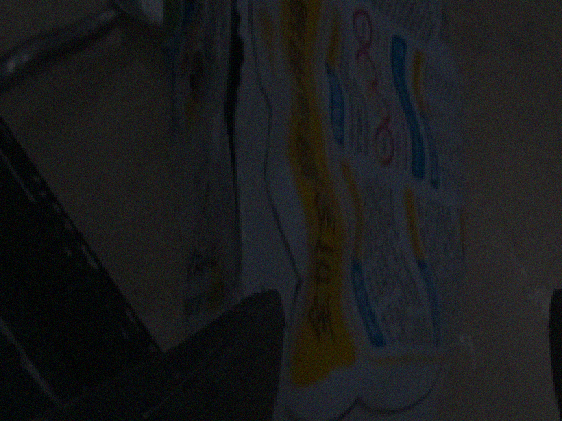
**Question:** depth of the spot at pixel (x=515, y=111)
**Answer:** 50.5 centimeters

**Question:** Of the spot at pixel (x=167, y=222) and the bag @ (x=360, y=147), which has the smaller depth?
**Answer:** the bag @ (x=360, y=147)

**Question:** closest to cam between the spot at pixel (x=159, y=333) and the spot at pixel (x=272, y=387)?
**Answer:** the spot at pixel (x=272, y=387)

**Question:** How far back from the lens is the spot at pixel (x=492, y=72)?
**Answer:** 50.9 centimeters

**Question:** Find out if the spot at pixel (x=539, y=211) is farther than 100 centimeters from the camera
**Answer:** no

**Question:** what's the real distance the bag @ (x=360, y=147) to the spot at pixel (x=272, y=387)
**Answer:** 15.8 centimeters

